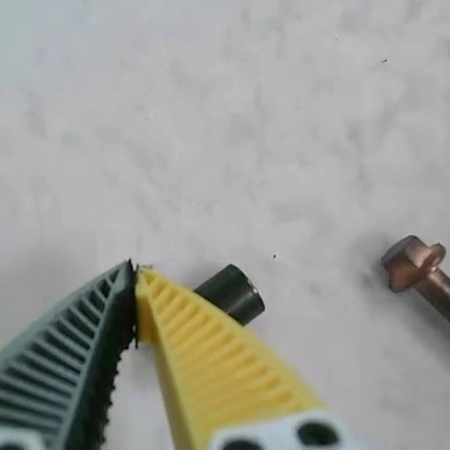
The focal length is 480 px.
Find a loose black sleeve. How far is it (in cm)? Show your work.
Position in the image: (232, 291)
Opposite edges: (213, 276), (254, 318)
Apparent size = √((254 − 213)² + (318 − 276)²) = 59 px
Physical size ≈ 1.8 cm
Distance = focal length × physical size / apparent size = 480 × 1.8 / 59 = 14.6 cm
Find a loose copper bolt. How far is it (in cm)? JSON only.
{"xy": [437, 282], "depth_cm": 15.0}
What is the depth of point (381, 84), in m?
0.181
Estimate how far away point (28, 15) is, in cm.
20.6
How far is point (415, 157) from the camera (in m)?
0.170
